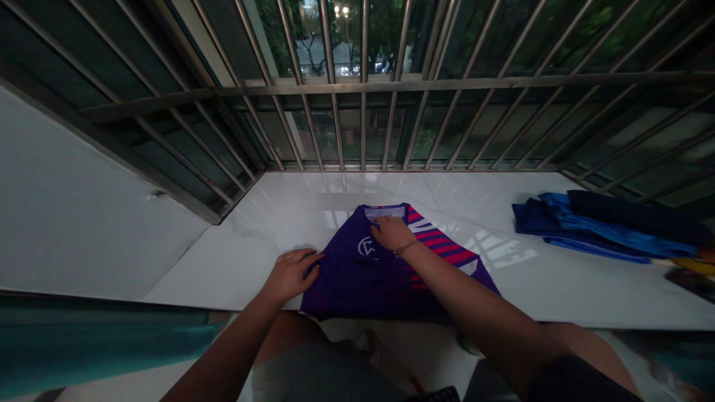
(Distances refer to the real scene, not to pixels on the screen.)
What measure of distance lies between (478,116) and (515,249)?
3.899 feet

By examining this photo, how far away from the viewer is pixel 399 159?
0.865 metres

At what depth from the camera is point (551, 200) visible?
525mm

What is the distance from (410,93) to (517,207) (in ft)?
2.128

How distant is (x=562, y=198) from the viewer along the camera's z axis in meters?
0.528

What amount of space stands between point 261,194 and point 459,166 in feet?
3.282

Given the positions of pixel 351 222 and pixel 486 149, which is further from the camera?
pixel 486 149

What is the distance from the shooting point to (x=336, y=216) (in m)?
1.233

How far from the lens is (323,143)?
15.736ft

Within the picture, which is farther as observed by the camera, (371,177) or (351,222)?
(371,177)

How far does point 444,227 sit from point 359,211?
0.288 meters

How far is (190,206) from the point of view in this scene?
1.722 ft

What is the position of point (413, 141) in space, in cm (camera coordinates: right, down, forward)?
(25.7, -29.8, 72.5)

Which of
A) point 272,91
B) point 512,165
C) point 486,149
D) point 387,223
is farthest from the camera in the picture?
point 512,165

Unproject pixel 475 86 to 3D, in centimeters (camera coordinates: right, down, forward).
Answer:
(37.7, -44.2, 53.0)

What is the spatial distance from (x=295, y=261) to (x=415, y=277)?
308 millimetres

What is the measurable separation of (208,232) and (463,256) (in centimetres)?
80.0

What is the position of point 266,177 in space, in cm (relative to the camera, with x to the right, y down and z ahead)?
(-42.7, -12.2, 86.5)

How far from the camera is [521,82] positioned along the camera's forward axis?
1.678 ft

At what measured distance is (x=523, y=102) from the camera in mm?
570

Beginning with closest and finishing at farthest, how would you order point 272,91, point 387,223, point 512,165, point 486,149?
point 387,223 → point 272,91 → point 486,149 → point 512,165

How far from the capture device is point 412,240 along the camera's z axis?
0.417m

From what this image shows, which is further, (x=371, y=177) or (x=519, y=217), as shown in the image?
(x=371, y=177)
